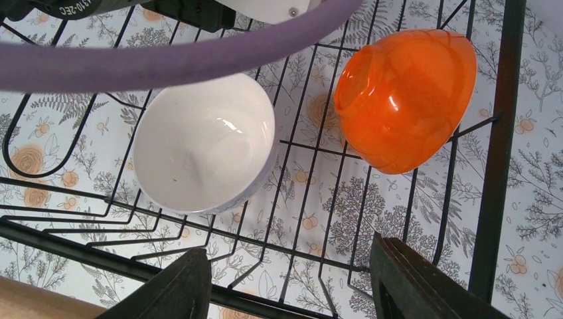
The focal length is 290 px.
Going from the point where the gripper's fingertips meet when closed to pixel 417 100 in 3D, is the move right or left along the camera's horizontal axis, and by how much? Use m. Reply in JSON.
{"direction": "right", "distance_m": 0.086}

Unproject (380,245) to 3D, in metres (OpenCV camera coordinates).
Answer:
(0.031, 0.027, 0.091)

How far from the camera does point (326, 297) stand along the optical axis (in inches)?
10.34

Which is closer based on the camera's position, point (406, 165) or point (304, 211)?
point (406, 165)

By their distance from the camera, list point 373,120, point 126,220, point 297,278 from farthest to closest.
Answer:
point 126,220 > point 297,278 > point 373,120

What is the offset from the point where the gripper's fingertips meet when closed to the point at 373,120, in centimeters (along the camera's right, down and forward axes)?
(6.2, -6.3, 10.7)

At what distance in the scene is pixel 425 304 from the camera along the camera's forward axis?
0.199 ft

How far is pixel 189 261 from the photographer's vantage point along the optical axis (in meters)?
0.079

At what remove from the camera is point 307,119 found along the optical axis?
1.008 ft

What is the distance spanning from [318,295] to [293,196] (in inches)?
3.76

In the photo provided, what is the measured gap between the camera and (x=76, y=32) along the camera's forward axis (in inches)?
13.96

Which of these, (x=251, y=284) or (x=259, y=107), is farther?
(x=251, y=284)

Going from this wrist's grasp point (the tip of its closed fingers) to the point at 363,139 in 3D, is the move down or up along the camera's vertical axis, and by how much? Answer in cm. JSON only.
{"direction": "up", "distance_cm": 5.1}

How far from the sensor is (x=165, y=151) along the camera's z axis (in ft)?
0.797

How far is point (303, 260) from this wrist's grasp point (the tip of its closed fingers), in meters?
0.189

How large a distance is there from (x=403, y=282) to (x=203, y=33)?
0.350 meters

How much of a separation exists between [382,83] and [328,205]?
0.134 m

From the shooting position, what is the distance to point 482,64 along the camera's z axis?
0.310 metres

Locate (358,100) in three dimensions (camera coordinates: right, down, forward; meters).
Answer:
(0.056, -0.046, 0.210)

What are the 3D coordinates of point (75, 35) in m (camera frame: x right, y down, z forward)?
(-0.260, -0.158, 0.353)

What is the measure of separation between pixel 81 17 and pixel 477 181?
13.09 inches

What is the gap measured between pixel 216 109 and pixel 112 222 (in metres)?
0.165

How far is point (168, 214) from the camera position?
0.959ft

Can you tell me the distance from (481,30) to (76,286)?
51.1cm

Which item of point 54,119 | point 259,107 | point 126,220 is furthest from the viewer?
point 54,119

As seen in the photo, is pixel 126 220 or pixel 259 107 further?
pixel 126 220

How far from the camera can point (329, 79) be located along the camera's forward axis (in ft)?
1.040
